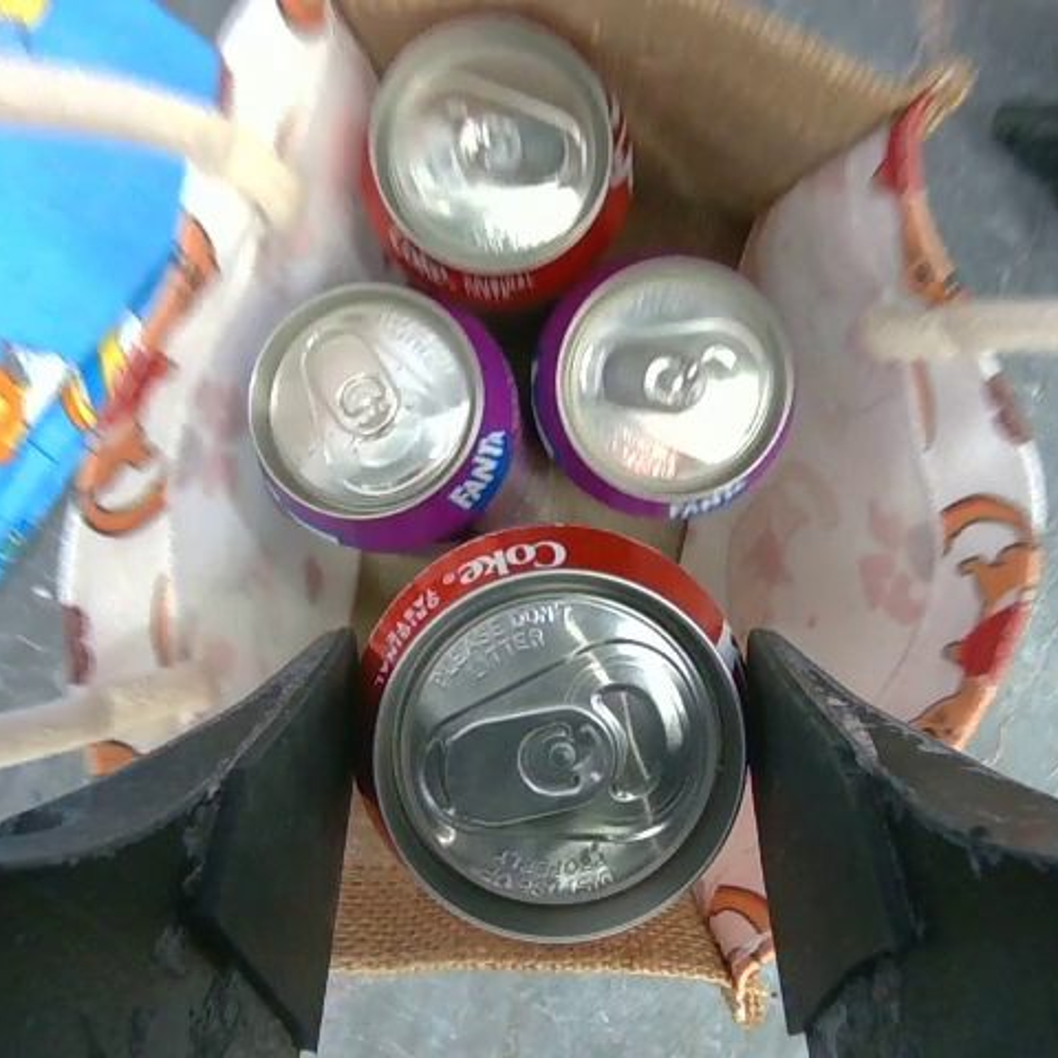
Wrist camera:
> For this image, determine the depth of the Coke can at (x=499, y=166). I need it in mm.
Approximately 191 mm.
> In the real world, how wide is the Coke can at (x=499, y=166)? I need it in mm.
Around 61 mm, I'd say.
